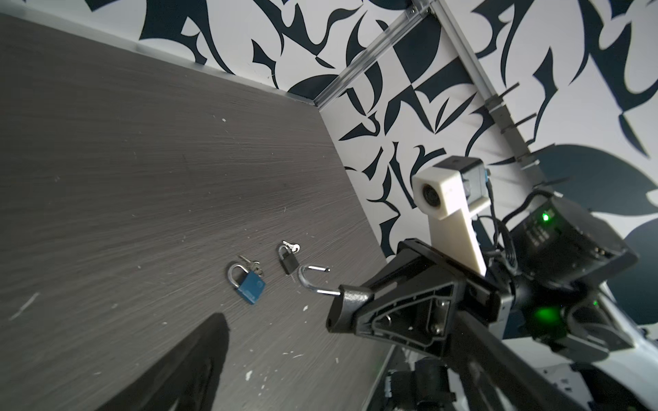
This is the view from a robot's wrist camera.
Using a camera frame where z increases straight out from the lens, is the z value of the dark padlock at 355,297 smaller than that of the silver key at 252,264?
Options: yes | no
yes
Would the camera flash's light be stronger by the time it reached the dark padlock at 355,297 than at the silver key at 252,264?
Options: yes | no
yes
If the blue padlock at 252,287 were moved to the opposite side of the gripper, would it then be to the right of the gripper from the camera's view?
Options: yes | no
yes
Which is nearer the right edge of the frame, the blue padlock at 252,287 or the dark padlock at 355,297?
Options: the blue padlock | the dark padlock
the dark padlock
